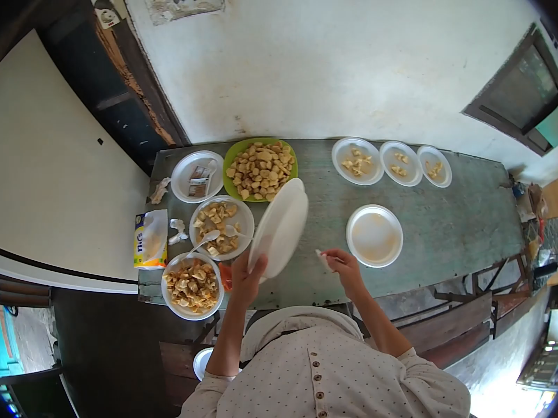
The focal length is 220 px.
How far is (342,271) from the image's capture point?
401 millimetres

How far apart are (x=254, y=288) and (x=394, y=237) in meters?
0.533

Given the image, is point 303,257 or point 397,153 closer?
point 303,257

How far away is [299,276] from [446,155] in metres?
0.890

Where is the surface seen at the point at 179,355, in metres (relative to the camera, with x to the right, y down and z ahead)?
(-0.431, 0.626, 0.688)

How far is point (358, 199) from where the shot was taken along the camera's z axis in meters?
0.706

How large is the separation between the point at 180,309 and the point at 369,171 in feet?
2.596

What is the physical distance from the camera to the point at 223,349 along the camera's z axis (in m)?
0.319

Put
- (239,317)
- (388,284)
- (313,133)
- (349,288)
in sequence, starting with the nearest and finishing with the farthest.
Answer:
(239,317) < (349,288) < (388,284) < (313,133)

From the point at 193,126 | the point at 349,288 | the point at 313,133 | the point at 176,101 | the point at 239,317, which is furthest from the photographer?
the point at 313,133

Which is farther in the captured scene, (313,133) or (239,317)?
(313,133)

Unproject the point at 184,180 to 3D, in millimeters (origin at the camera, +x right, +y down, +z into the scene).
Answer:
(-337, -102, 711)

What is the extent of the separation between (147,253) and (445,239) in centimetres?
105.5

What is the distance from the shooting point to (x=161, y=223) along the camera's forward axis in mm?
597

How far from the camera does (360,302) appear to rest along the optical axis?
0.375m

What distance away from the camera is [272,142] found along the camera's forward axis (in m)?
0.748

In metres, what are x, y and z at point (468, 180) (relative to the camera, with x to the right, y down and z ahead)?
(0.929, -0.152, 0.736)

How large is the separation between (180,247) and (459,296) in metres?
1.829

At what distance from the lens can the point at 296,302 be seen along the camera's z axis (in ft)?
1.935

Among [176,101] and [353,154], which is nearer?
[176,101]

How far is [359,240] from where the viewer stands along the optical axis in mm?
640

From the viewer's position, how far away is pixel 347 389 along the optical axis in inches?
6.88

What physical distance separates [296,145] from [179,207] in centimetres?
47.8
